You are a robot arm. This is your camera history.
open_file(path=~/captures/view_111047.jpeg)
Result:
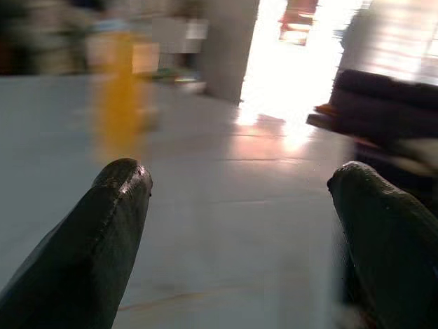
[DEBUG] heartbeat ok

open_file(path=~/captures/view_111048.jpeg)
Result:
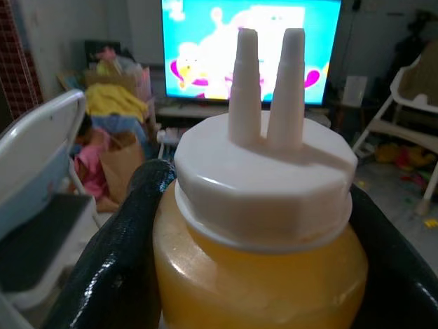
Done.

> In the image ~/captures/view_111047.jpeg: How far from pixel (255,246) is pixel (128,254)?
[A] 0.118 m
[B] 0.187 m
B
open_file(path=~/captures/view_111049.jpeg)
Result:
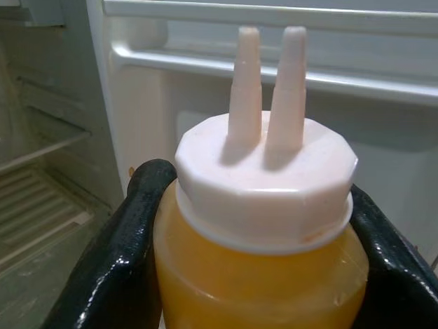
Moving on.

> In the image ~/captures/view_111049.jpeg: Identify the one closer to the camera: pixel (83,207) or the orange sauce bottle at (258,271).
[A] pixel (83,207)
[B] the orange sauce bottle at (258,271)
B
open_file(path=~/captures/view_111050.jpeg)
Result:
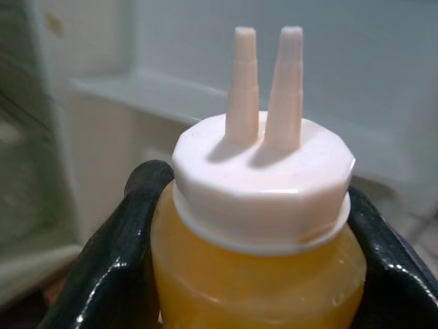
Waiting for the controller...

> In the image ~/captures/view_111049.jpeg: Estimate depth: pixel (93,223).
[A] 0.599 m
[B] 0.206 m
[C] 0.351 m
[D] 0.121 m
A
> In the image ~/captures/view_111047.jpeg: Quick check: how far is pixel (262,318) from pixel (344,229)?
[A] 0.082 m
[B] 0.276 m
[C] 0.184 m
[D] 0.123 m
D
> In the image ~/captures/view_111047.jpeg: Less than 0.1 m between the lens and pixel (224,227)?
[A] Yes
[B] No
B
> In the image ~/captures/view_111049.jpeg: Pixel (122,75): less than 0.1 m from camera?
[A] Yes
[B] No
B
